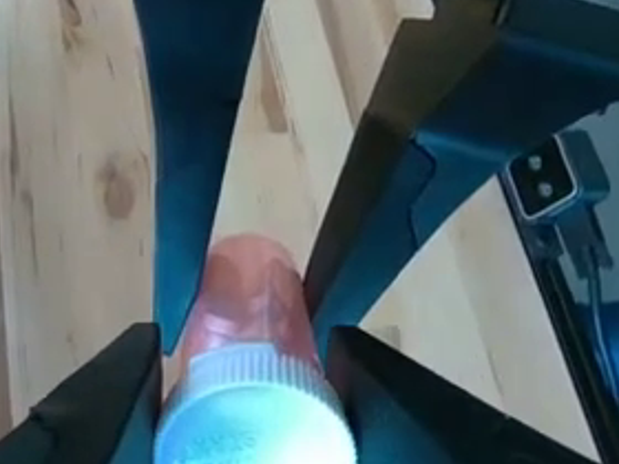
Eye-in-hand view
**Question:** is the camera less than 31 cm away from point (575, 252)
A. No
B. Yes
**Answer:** A

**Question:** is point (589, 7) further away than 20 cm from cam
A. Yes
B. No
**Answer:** B

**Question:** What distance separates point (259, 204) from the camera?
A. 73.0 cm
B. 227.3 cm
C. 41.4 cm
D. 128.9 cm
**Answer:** C

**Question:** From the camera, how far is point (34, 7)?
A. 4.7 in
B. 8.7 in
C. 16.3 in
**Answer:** C

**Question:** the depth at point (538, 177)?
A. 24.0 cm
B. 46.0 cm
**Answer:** B

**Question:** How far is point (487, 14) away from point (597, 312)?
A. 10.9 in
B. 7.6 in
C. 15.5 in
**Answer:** C

